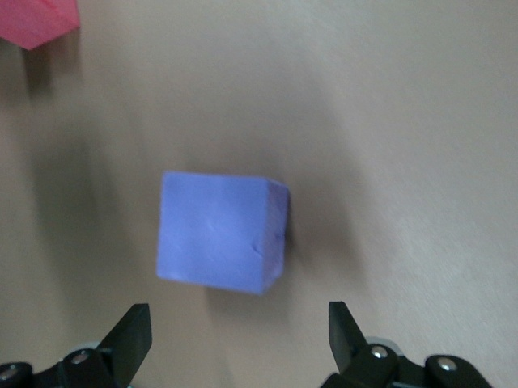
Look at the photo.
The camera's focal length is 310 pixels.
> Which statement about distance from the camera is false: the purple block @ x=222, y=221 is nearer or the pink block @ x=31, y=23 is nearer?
The pink block is nearer
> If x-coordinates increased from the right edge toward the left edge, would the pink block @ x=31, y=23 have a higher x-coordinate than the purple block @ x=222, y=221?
Yes
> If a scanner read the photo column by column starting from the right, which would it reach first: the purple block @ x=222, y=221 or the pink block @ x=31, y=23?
The purple block
